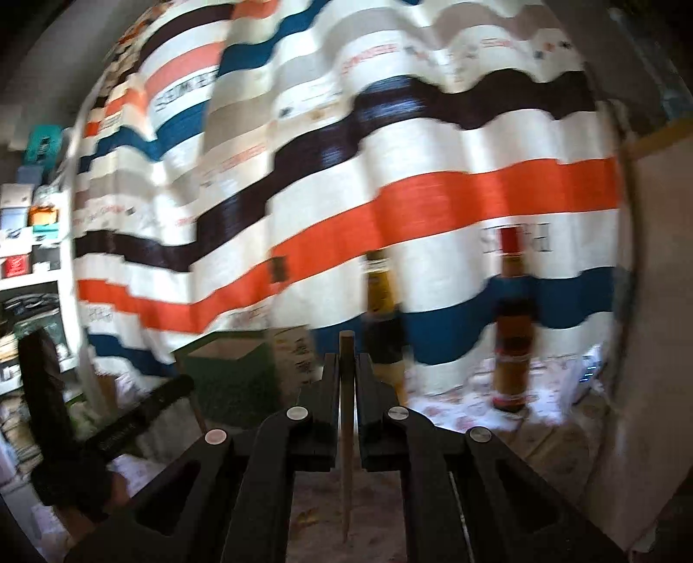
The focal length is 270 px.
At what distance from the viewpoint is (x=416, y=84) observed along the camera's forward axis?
0.755 feet

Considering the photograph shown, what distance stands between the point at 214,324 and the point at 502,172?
55.2 centimetres

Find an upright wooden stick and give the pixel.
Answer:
[345, 433]

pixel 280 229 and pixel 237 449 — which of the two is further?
pixel 280 229

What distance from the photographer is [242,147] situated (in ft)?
1.181

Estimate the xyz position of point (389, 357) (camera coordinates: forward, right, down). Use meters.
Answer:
(0.339, 0.056, 0.085)

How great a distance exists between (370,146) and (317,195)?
0.103 metres

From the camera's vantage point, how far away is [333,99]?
1.004ft

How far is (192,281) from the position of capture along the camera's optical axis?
422 millimetres

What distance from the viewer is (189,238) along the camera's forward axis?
19.14 inches

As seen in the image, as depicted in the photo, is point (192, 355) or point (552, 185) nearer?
point (552, 185)

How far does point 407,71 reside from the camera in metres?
0.224

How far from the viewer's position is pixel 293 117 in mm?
319

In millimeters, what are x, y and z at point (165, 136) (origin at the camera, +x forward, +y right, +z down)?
(381, -372, -320)

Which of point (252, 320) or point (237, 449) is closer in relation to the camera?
point (237, 449)

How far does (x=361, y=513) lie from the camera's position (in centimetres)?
31.5

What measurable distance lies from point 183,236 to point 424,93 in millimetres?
519

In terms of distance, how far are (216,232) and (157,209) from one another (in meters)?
0.243
